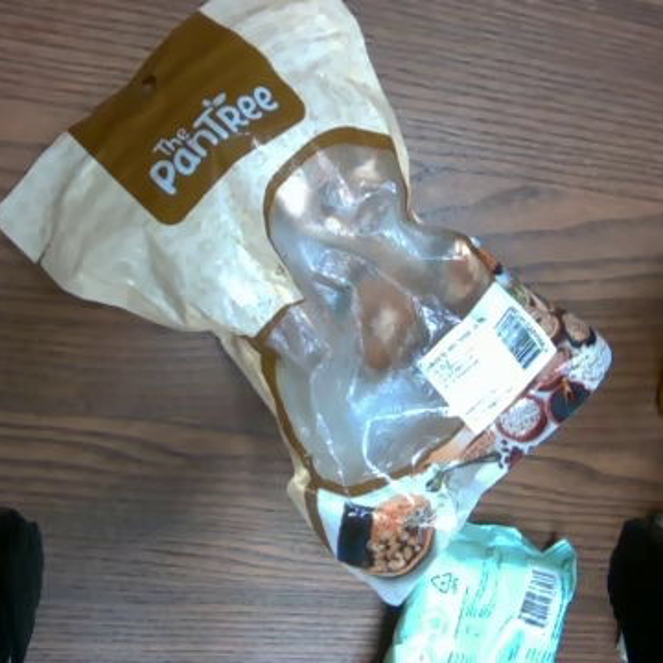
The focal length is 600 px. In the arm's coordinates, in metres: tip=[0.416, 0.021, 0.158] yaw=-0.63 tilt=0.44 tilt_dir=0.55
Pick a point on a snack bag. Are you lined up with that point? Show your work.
Snack bag: at (264, 258)
Where the gripper would land: (250, 391)
Offset right in the picture ≈ 0.001 m
Offset up in the picture ≈ 0.053 m
Picture right, in the arm's axes = (cos(yaw), sin(yaw)) = (cos(-0.63), sin(-0.63)) = (0.808, -0.589)
Picture up, in the arm's axes = (-sin(yaw), cos(yaw)) = (0.589, 0.808)
Move = offset right × picture right + offset up × picture up = 0.001 × (0.808, -0.589) + 0.053 × (0.589, 0.808) = (0.032, 0.042) m
Target = tip + move = (0.416, 0.021) + (0.032, 0.042) = (0.448, 0.063) m
Distance to move = √(0.032² + 0.042²) = 0.053 m
Lined up (within 0.02 m)? 0.053 ≥ 0.02, so no
